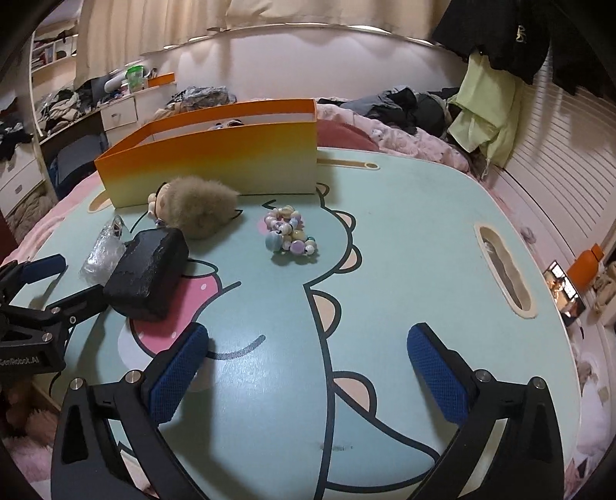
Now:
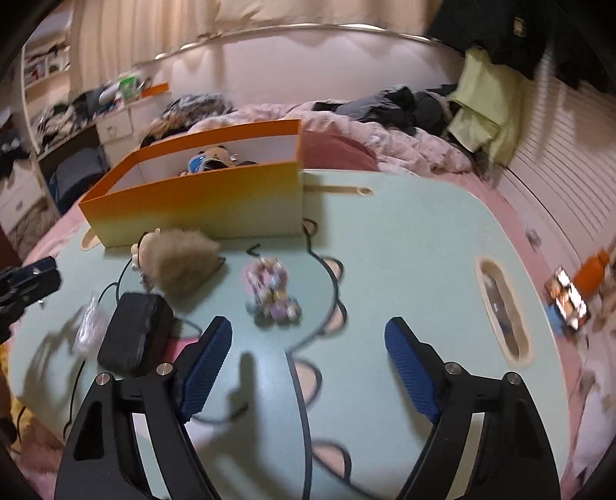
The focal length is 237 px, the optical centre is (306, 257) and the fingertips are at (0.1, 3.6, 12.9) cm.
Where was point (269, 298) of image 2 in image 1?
[289, 235]
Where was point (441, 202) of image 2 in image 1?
[442, 181]
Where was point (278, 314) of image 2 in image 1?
[297, 248]
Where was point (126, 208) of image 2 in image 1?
[144, 164]
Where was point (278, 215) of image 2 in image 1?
[295, 172]
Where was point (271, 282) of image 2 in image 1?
[290, 223]
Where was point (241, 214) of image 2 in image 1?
[258, 170]
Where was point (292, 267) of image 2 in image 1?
[307, 217]
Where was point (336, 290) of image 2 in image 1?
[350, 237]
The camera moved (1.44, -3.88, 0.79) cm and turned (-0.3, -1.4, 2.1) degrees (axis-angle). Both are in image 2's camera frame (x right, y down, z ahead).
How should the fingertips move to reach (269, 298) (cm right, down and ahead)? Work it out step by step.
Match in image 1: (289, 235)
Lens distortion: small
With the camera's turn undone = (289, 235) rotated by (0.3, 1.4, -2.1) degrees = (294, 234)
Shift in y = 234 - 298 = -64 px
Pixels from centre = 234 - 257 = -23 px
Depth = (focal length · move down - pixels from centre · move ahead) / shift = (237 · (-3.88) - (-23) · 0.79) / (-64) = (-919.56 - (-18.17)) / (-64) = -901.39 / (-64) = 14.1 cm
Right of the camera = (x - centre x) · depth / focal length = (269 - 306) · 14.1 / 237 = -2.2 cm
Down from the camera = (y - centre y) · depth / focal length = (298 - 257) · 14.1 / 237 = 2.4 cm
Offset = (right, down, depth) - fingertips = (-2.2, 2.4, 14.1) - (0.1, 3.6, 12.9) = (-2.3, -1.2, 1.2) cm
Would closing now pinch that exact spot? maybe
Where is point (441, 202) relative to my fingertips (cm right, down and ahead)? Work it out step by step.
Match in image 1: (442, 181)
Lens distortion: too large to triangulate
Estimated depth ≈ 23.0 cm
Right of the camera ≈ 15.2 cm
Down from the camera ≈ -6.2 cm
Offset = (right, down, depth) - fingertips = (15.2, -6.2, 23.0) - (0.1, 3.6, 12.9) = (15.1, -9.8, 10.1) cm
Would closing now pinch that exact spot? no
